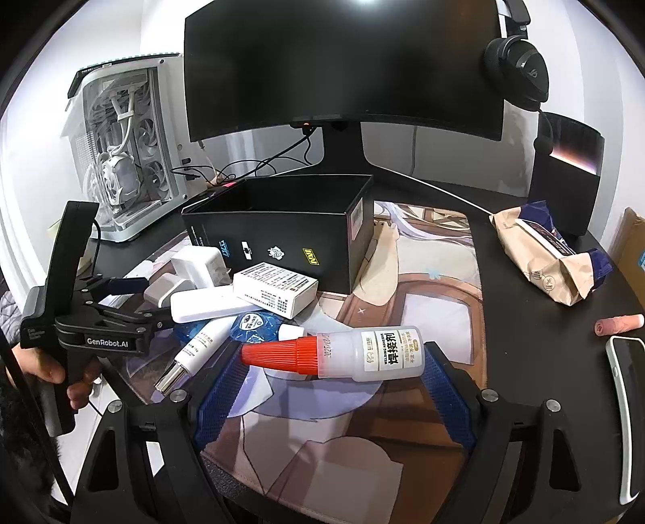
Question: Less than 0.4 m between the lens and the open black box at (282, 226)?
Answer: yes

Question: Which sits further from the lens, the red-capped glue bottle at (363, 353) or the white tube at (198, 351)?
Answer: Probably the white tube.

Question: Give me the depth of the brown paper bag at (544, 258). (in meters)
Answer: The brown paper bag at (544, 258) sits about 0.195 m away.

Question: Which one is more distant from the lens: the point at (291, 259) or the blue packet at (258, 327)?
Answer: The point at (291, 259) sits farther back.

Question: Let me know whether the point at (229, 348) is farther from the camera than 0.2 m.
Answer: no

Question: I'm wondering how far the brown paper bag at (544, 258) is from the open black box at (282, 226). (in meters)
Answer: approx 0.269 m

